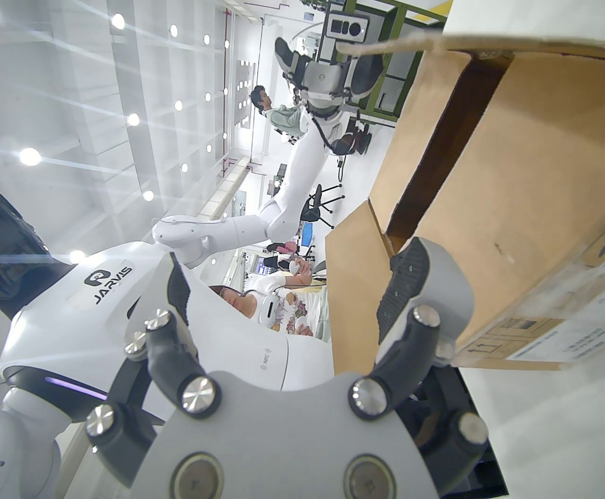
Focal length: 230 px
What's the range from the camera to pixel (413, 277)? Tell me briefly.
Roughly 8.5 centimetres from the viewpoint.
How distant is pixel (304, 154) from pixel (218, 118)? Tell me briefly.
Estimated: 710.0 centimetres.
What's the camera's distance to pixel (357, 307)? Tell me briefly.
Pixel (357, 307) sits about 30.6 centimetres away.
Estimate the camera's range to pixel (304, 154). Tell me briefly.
51.6 centimetres.
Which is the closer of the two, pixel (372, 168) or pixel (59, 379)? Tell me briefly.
The nearer one is pixel (59, 379).
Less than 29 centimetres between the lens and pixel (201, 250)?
No
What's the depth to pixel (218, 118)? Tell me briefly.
I'd estimate 642.5 centimetres.
